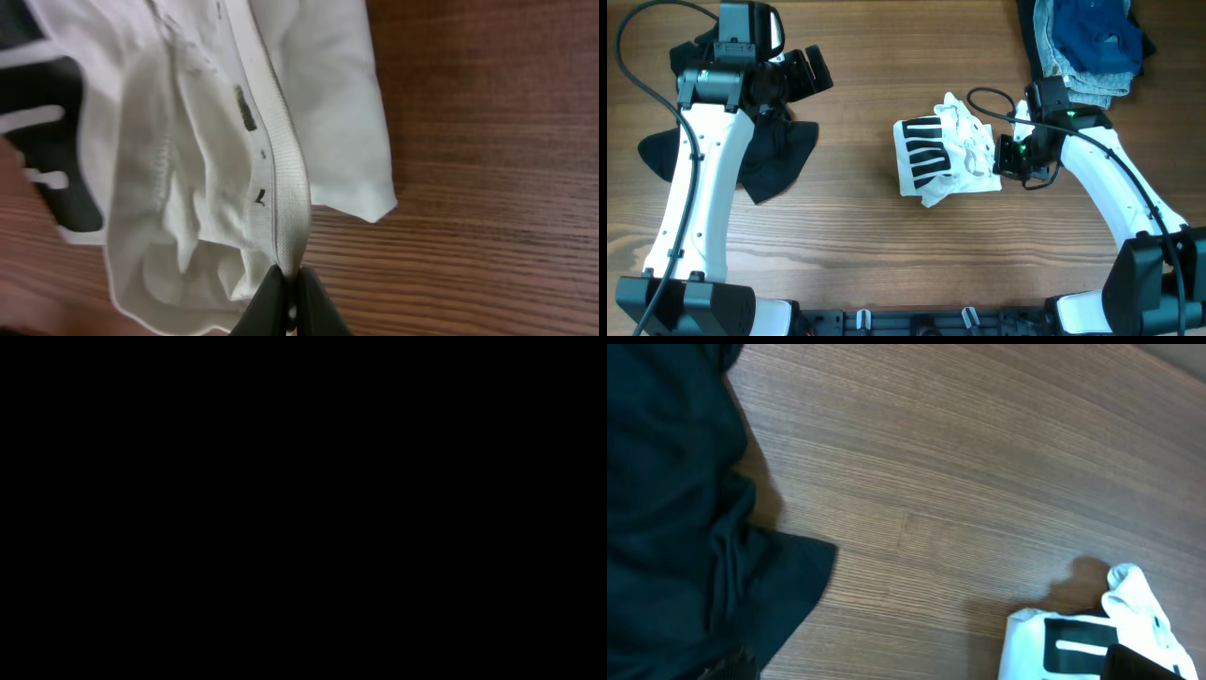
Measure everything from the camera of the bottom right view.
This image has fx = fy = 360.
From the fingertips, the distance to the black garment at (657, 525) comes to 0.239 m.
